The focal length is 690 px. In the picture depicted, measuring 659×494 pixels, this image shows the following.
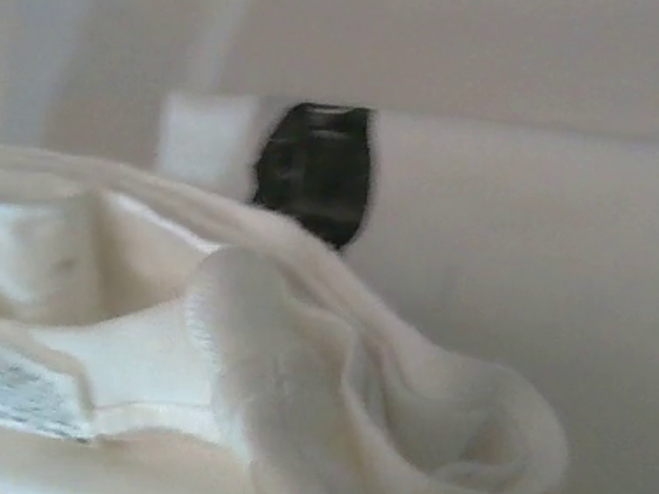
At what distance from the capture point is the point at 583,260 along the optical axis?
0.18 m

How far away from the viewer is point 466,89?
8.17 inches

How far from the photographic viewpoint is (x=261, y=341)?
80 mm

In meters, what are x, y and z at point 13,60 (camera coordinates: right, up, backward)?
(-0.189, 0.111, -0.436)

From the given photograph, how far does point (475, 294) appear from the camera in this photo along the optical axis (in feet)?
0.65

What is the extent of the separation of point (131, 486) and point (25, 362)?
0.03 metres

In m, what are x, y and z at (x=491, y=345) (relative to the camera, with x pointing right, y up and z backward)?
(0.046, -0.028, -0.191)

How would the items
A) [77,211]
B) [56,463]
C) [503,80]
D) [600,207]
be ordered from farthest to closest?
[503,80], [600,207], [56,463], [77,211]

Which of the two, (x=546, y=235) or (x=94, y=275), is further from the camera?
(x=546, y=235)

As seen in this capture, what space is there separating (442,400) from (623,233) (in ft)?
0.35

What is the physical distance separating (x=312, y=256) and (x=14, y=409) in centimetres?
7.8

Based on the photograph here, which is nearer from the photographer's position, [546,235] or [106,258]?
[106,258]

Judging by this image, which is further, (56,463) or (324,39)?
(324,39)

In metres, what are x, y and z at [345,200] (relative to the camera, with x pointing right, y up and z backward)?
(0.006, 0.015, -0.235)

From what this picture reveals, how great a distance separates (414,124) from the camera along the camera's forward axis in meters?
0.22

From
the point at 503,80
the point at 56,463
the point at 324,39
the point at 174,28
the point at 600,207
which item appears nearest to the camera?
the point at 56,463

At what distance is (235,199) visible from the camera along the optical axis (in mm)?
274

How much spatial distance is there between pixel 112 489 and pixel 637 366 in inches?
4.89

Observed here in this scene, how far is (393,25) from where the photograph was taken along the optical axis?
9.07 inches

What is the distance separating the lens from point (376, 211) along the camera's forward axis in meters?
0.23

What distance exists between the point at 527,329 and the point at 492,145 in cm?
5.5

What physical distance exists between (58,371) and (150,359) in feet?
0.08

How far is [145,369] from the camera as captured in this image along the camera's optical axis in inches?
4.84
